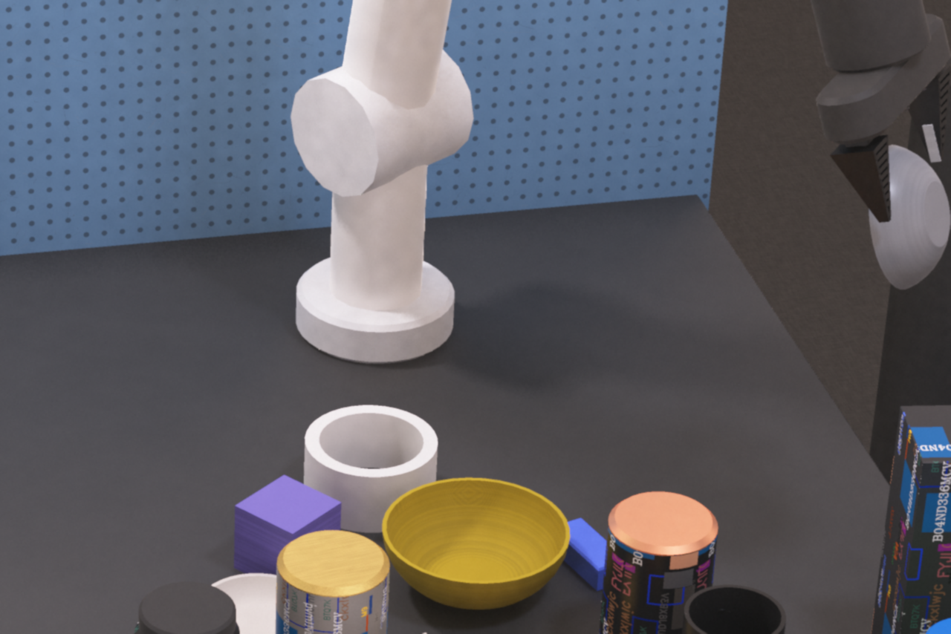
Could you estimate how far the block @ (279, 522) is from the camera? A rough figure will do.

approx. 2.4 metres

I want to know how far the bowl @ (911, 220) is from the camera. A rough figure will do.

approx. 2.3 metres

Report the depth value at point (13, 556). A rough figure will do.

approx. 2.5 metres

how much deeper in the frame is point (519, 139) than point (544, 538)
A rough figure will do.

approx. 0.4 metres

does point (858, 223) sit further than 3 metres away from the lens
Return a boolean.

true

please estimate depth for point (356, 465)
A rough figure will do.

approx. 2.6 metres

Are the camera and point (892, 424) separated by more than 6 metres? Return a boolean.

false

